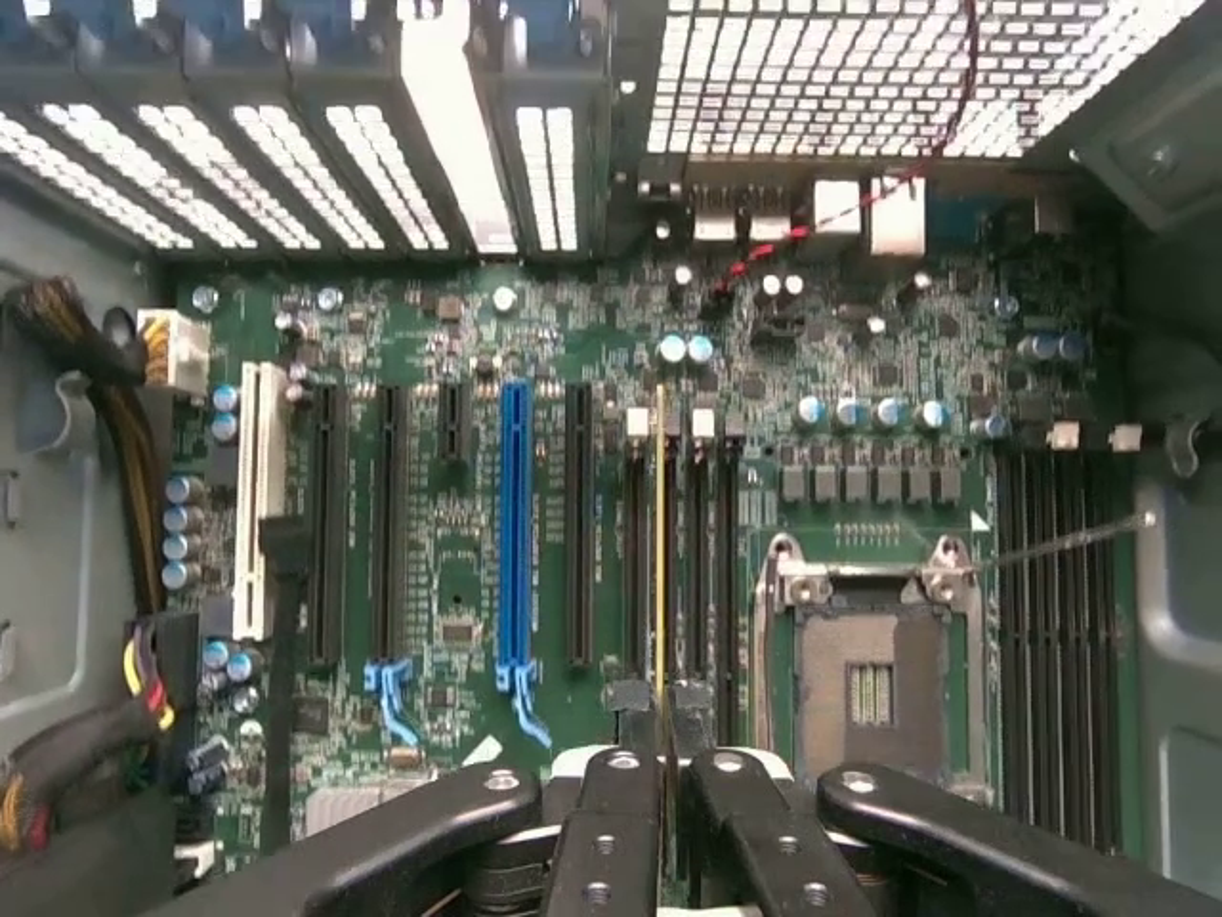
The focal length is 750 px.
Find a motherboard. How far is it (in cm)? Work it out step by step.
Location: (569, 486)
Opposite edges: (164, 574), (1000, 535)
Apparent size = √((1000 − 164)² + (574 − 535)²) = 837 px
Actual size ≈ 27.4 cm
Depth = focal length × actual size / apparent size = 750 × 27.4 / 837 = 24.6 cm
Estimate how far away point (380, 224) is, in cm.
22.3
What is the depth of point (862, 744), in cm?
24.4
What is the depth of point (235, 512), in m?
0.247
